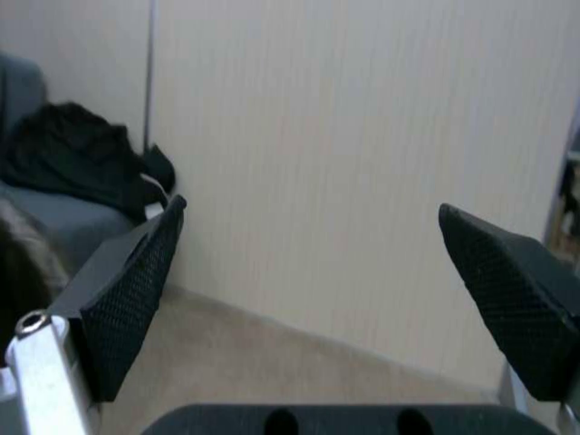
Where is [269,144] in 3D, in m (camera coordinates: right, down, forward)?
(-0.074, -0.192, 0.994)

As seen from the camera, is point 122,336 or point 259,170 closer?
point 122,336

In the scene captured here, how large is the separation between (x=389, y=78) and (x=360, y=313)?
0.58 m

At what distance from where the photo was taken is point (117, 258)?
86mm

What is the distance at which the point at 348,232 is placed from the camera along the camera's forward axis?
98.4 centimetres

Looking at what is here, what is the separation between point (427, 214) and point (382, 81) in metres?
0.34

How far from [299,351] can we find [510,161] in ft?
2.51

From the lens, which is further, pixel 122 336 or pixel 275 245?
pixel 275 245

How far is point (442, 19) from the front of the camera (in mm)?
846

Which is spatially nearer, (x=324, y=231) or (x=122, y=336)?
(x=122, y=336)

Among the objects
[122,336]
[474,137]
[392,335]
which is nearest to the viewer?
[122,336]

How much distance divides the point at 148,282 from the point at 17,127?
1257 millimetres

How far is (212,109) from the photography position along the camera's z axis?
1011mm

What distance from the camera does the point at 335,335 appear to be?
3.422 ft

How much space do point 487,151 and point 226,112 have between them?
0.82m

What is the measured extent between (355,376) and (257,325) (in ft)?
1.16

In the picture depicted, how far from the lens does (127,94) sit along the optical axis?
1050 millimetres

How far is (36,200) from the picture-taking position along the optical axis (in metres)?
0.73

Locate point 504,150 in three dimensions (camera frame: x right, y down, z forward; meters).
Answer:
(0.622, -0.155, 0.858)

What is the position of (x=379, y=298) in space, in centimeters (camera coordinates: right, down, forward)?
(29.3, 19.4, 99.3)

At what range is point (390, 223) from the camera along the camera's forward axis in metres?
0.95

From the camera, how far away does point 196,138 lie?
1037 mm

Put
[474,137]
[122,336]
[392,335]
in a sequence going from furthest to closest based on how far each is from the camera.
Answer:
[392,335] > [474,137] > [122,336]
